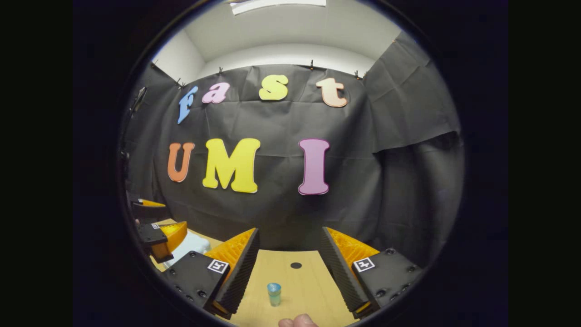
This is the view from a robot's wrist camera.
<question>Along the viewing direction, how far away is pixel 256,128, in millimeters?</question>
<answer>Pixel 256,128 is at a depth of 749mm.</answer>
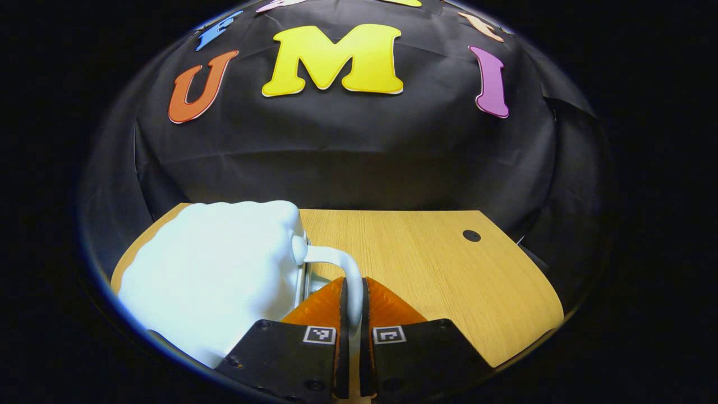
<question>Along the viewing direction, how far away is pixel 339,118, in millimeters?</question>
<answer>Pixel 339,118 is at a depth of 363mm.</answer>
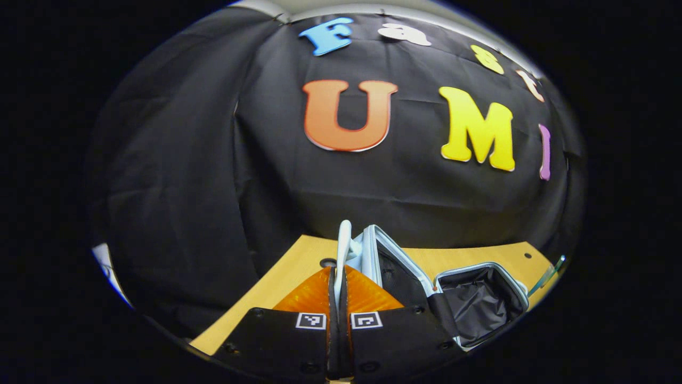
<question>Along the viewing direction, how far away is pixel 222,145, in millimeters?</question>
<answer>Pixel 222,145 is at a depth of 462mm.</answer>
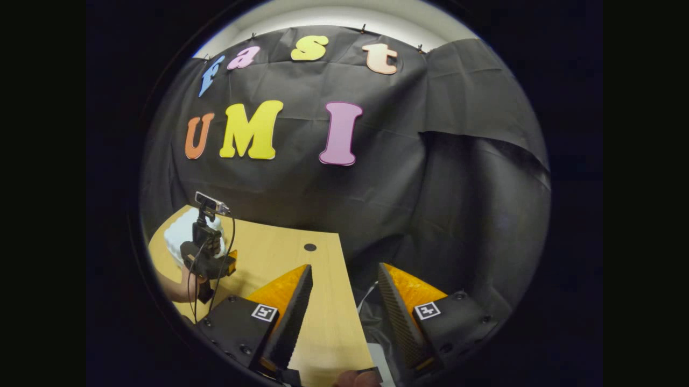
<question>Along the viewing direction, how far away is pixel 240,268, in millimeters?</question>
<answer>Pixel 240,268 is at a depth of 522mm.</answer>
